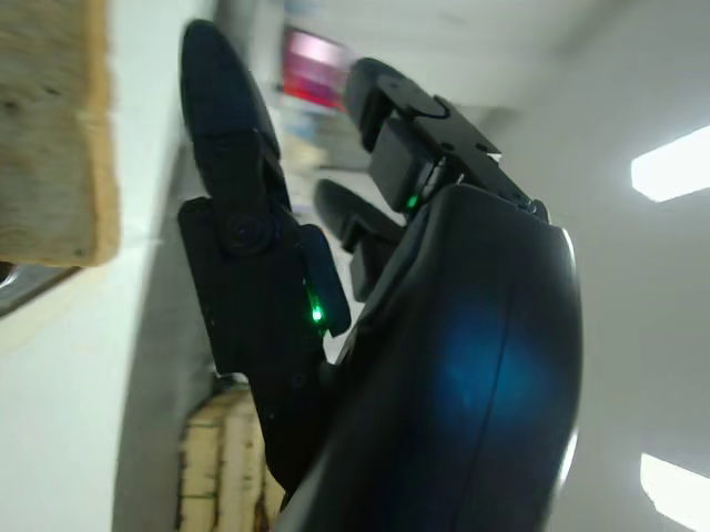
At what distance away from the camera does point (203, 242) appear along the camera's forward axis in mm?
76

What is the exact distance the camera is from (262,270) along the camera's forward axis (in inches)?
2.97

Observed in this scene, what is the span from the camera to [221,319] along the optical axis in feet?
0.241

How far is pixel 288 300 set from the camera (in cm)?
7.4
